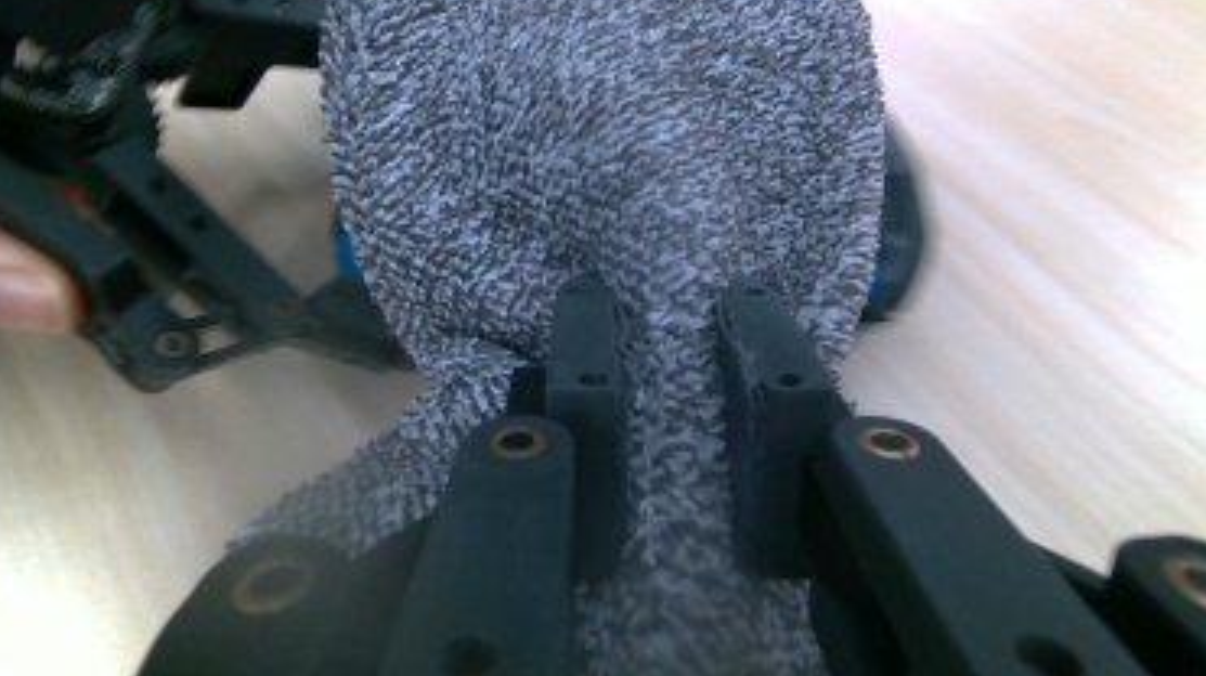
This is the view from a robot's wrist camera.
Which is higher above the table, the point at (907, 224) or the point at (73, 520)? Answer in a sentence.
The point at (907, 224) is higher.
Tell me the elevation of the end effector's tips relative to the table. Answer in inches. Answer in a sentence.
The drop is 2.8 inches.
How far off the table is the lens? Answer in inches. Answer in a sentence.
It's 6.9 inches up.
